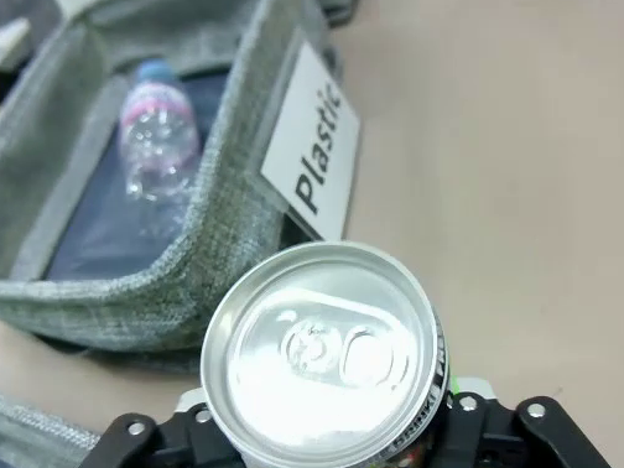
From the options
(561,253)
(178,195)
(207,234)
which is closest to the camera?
(207,234)

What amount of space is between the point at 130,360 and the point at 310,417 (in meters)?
0.195

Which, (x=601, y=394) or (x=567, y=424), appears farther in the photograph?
(x=601, y=394)

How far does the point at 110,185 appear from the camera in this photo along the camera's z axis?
0.330 m

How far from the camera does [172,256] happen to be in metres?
0.151

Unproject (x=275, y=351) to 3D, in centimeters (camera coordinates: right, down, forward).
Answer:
(-0.8, 2.5, 9.6)

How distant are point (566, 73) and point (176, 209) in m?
0.303

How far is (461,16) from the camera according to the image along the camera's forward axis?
0.369 meters

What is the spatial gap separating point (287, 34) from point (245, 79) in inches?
2.75

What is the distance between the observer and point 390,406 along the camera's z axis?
0.085 metres

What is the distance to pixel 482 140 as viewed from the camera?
0.913 ft

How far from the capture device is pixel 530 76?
304 mm

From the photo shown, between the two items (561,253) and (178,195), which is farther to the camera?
(178,195)

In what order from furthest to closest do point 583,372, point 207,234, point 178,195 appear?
1. point 178,195
2. point 583,372
3. point 207,234

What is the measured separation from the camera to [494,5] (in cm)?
37.0

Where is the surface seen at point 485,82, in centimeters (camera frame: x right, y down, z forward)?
(13.0, -11.4, 31.0)

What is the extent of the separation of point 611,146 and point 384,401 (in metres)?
0.263

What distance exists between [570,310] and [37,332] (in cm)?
28.4

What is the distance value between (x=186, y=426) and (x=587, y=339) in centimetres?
19.1

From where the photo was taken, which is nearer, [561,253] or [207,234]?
[207,234]

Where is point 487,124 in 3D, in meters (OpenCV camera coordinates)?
(0.119, -0.074, 0.286)

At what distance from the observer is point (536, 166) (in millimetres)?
257

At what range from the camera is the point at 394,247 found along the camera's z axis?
24.9cm
